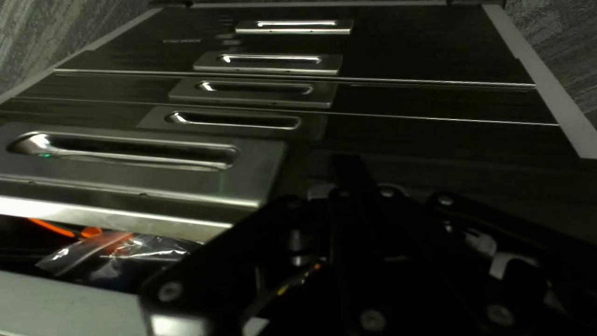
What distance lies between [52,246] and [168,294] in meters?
0.240

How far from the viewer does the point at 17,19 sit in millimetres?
1159

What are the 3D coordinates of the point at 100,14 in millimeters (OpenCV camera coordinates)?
(-637, -495, 1098)

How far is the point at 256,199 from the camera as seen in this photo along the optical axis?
191 mm

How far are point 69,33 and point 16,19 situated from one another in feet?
0.619

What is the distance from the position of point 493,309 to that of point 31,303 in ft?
0.862

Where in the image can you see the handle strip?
[264, 152]

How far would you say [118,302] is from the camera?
215 millimetres

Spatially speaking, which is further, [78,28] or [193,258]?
[78,28]

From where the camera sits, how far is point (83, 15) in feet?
3.640

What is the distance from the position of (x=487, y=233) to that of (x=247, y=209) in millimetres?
120

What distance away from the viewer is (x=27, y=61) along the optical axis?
1250mm

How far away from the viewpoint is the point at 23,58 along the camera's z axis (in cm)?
124.5

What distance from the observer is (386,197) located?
0.418 ft

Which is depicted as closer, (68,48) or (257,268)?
(257,268)

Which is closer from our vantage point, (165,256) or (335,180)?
(335,180)

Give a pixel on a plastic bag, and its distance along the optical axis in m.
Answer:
[117,252], 0.251 m

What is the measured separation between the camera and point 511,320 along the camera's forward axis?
0.071m

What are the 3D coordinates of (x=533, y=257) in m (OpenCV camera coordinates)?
(0.067, 0.025, 0.098)
